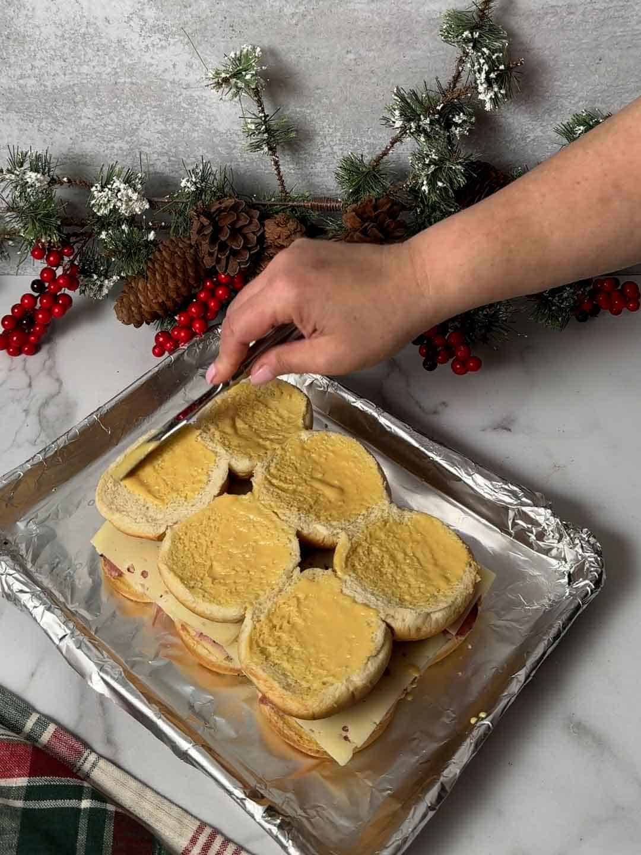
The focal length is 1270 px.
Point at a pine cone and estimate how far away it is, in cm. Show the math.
Position in the image: (161, 284)
Endpoints: (122, 322), (195, 250)
Size in pixels = √((195 - 122)² + (322 - 250)²) = 103 px
Actual size ≈ 6.1 cm
Distance = focal length · actual size / size in pixels = 1270 · 6.1 / 103 = 75.2 cm
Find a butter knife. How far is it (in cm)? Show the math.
Position in the image: (203, 401)
Endpoints: (113, 476), (292, 324)
Size in pixels = √((292 - 113)² + (476 - 324)²) = 235 px
Actual size ≈ 12.7 cm
Distance = focal length · actual size / size in pixels = 1270 · 12.7 / 235 = 68.6 cm
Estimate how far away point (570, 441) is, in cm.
75.0
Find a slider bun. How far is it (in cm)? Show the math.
Position in the image: (314, 646)
Endpoints: (240, 631), (387, 662)
Size in pixels = √((387 - 240)² + (662 - 631)²) = 150 px
Actual size ≈ 7.3 cm
Distance = focal length · actual size / size in pixels = 1270 · 7.3 / 150 = 61.8 cm
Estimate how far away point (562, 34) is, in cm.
69.4
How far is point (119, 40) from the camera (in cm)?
70.9
